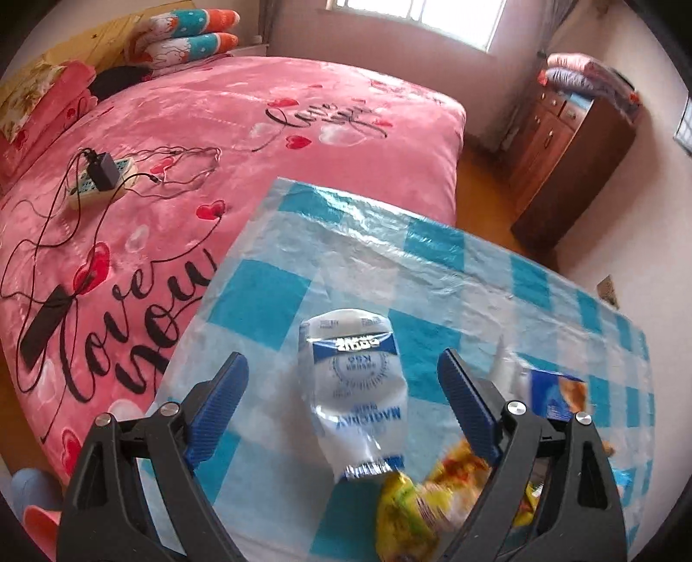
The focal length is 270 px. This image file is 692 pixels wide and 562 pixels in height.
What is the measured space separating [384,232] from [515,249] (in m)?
1.319

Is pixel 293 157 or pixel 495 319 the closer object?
pixel 495 319

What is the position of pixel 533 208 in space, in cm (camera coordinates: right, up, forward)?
(102.0, 39.4, 110.2)

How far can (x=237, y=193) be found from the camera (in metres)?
0.358

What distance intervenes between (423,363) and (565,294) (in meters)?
0.210

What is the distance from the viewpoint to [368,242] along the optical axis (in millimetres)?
209

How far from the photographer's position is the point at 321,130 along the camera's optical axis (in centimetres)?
49.0

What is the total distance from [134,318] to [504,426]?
0.333m

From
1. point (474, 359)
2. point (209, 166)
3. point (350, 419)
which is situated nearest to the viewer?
point (350, 419)

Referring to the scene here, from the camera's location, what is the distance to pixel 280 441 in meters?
0.122

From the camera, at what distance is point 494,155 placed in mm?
1786

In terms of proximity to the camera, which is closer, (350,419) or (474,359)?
(350,419)

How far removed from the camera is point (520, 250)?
1189mm

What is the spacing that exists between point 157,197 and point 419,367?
0.442 meters

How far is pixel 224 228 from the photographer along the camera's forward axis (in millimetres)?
318

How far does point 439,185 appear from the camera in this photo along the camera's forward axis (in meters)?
0.453

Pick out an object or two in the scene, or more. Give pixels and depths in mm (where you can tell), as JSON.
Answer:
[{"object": "white-and-blue wrapper", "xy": [357, 398], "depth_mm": 122}, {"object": "pink bed", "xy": [216, 143], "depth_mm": 436}, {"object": "tabletop", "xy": [260, 298], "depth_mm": 169}, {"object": "yellow wrapper", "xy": [411, 515]}]

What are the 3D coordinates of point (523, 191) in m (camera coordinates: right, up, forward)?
(1.047, 0.525, 1.206)
